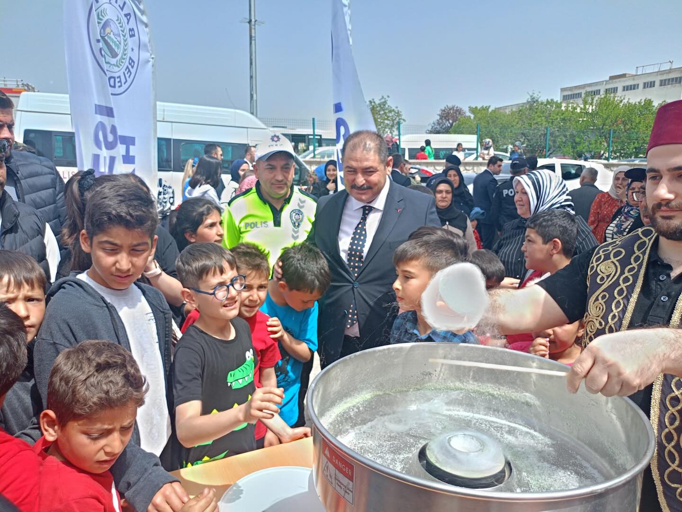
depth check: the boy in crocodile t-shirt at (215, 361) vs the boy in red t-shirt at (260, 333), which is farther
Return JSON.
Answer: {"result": "boy in red t-shirt"}
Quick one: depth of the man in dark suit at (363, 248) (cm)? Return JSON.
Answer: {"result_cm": 252.8}
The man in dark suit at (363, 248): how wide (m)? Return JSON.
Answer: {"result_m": 0.527}
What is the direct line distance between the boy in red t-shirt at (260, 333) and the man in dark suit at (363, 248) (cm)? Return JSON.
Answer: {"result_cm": 60.6}
